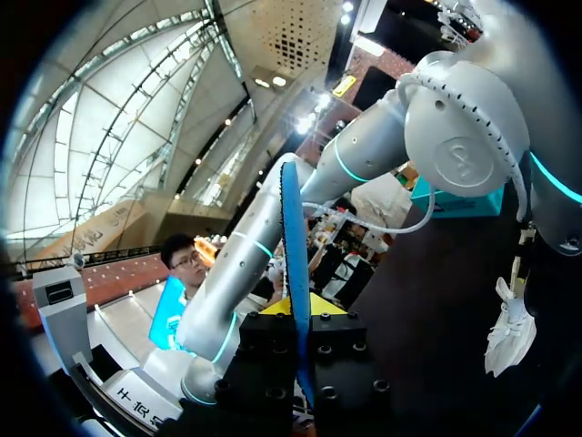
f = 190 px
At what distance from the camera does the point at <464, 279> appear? Around 0.37 m.
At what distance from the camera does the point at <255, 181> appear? Around 7.45 m.
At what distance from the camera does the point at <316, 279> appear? Around 1.43 m.
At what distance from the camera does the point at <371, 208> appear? Around 1.24 m.
